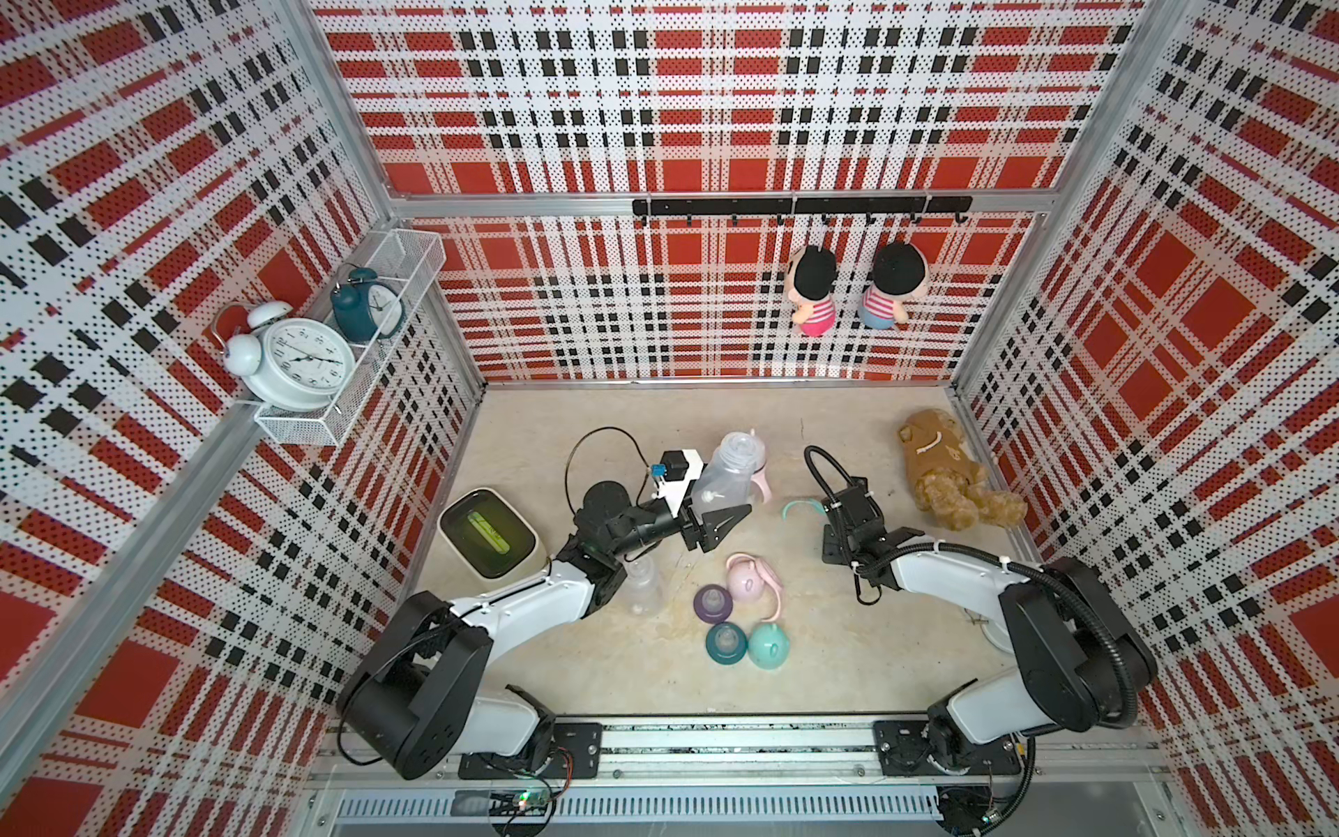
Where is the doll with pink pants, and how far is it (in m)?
(810, 278), 0.960 m
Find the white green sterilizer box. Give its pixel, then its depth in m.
(492, 539), 0.916 m
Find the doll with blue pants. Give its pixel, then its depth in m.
(901, 270), 0.939 m
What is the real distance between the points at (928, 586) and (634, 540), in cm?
36.9
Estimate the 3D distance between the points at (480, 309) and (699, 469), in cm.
73.1
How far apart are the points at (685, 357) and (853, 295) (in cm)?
41.4
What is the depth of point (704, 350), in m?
1.240
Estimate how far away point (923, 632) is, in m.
0.860
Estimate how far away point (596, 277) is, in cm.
106.4
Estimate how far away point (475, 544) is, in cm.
90.5
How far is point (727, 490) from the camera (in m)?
0.742
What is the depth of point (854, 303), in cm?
112.3
